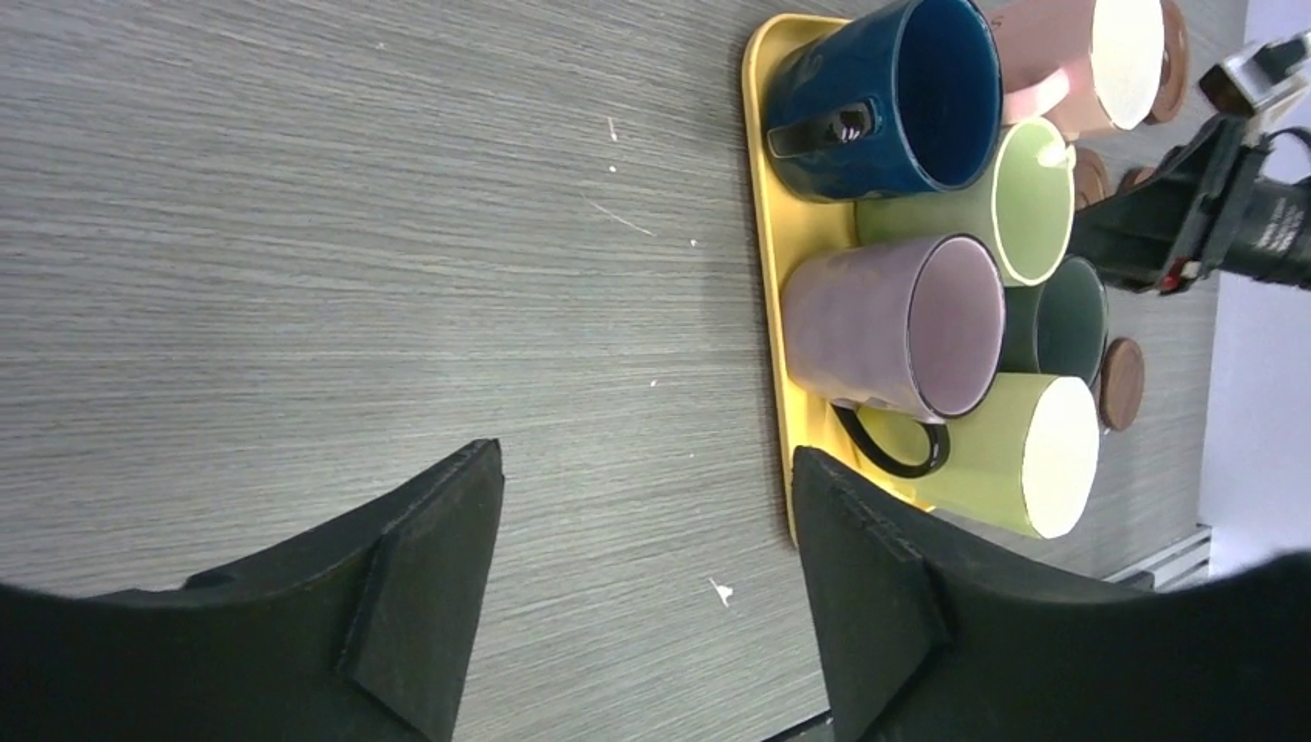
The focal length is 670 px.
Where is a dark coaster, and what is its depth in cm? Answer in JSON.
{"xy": [1121, 379], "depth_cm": 63.7}
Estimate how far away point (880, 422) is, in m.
0.37
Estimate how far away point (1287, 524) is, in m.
0.78
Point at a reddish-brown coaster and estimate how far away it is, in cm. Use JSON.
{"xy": [1090, 169], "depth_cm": 55.1}
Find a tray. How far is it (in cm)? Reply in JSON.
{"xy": [803, 228], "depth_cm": 37.4}
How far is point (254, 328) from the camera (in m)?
0.23
